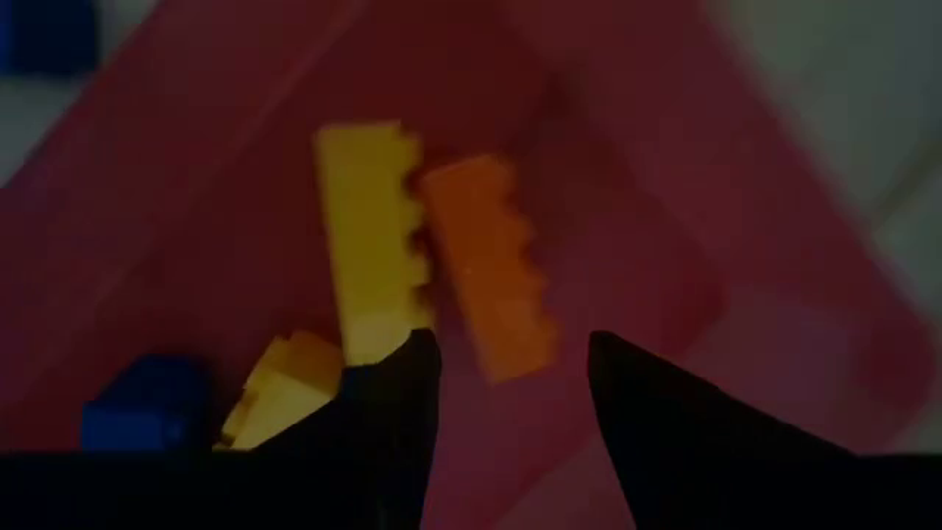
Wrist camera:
Horizontal move in the image needed to bring the long yellow brick at pixel <368, 234> to the blue brick at pixel <140, 412>: left.
In image terms, the vertical direction the blue brick at pixel <140, 412> must move to reach the long yellow brick at pixel <368, 234> is up.
Horizontally in the image, the long orange brick at pixel <489, 265> is, relative to the blue brick at pixel <140, 412>, to the right.
Considering only the image's vertical axis, the way the long orange brick at pixel <489, 265> lies from the blue brick at pixel <140, 412> is up.
